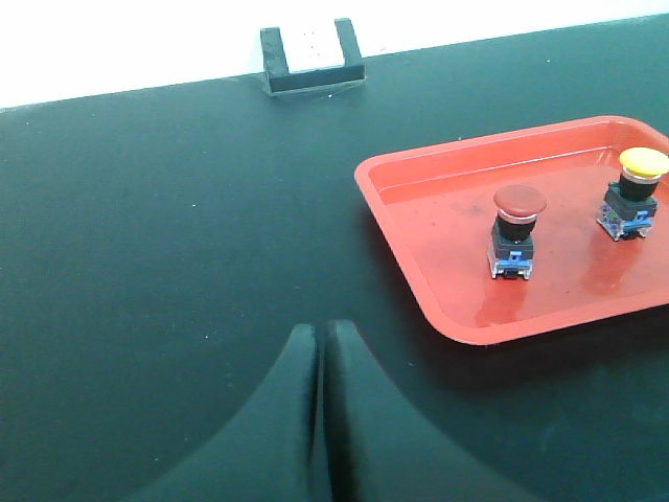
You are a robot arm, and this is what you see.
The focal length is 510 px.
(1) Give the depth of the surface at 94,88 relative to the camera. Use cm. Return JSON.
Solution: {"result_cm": 80.0}
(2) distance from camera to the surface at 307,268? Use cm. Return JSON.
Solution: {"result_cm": 46.7}
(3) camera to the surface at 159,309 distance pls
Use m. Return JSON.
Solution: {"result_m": 0.441}
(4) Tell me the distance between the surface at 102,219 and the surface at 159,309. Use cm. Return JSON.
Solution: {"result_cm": 16.6}
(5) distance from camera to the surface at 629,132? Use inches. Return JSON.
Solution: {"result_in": 22.2}
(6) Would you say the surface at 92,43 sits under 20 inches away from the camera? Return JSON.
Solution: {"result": false}
